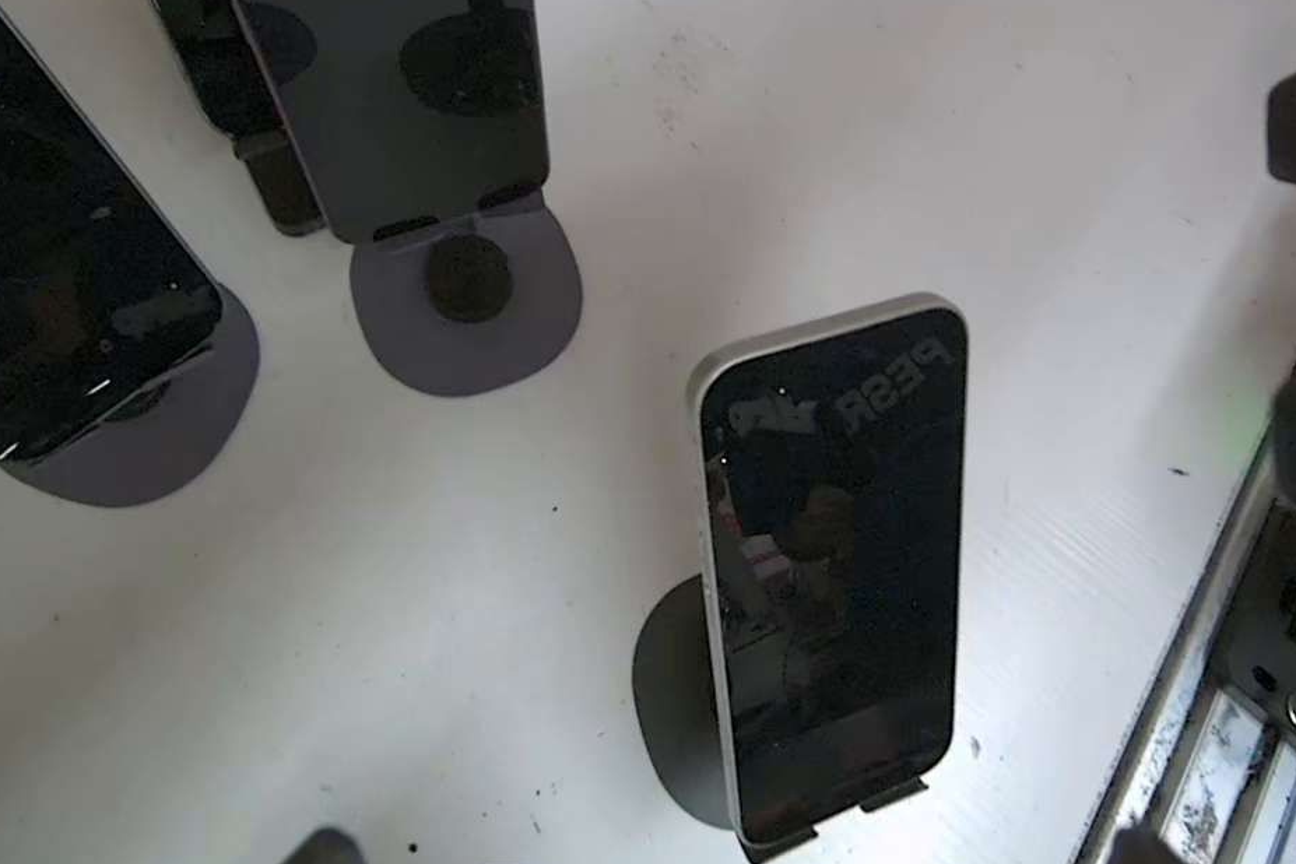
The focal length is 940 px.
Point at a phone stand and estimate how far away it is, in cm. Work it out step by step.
Position in the image: (467, 297)
Edge pixels: (363, 337), (577, 270)
Size in pixels = √((577 - 363)² + (337 - 270)²) = 224 px
True size ≈ 8.2 cm
Distance from the camera = focal length · true size / size in pixels = 940 · 8.2 / 224 = 34.4 cm
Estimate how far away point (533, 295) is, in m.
0.36
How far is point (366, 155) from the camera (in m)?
0.27
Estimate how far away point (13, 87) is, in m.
0.23
